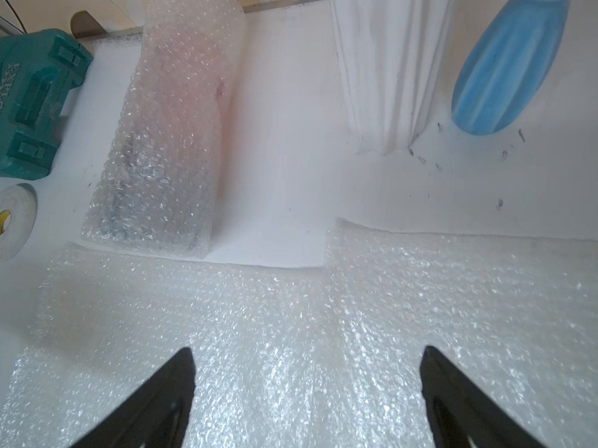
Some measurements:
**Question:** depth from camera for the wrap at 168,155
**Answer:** 25.2 centimetres

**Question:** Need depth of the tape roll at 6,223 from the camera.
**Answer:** 43.0 centimetres

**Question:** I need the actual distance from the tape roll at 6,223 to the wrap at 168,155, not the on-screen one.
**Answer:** 40.9 centimetres

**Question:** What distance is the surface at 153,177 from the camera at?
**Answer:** 24.0 centimetres

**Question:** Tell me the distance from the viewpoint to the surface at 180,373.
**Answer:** 8.7 centimetres

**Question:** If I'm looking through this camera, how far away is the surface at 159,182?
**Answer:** 24.2 centimetres

